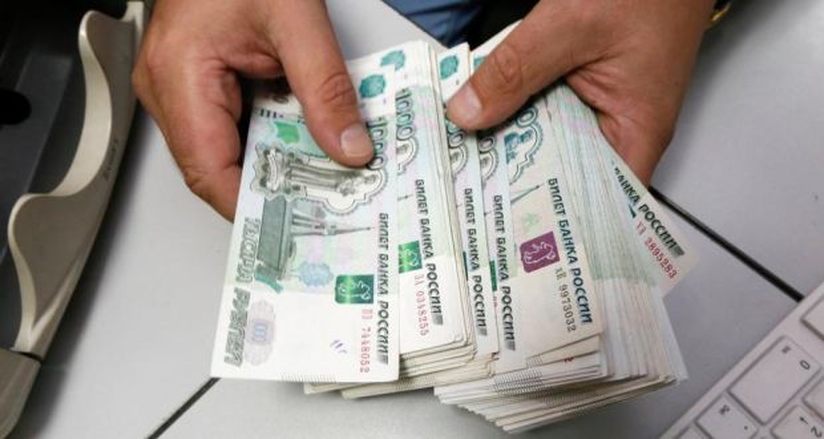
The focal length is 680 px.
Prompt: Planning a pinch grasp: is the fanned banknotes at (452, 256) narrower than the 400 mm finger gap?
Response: yes

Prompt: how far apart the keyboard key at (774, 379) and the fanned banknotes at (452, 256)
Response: 130 mm

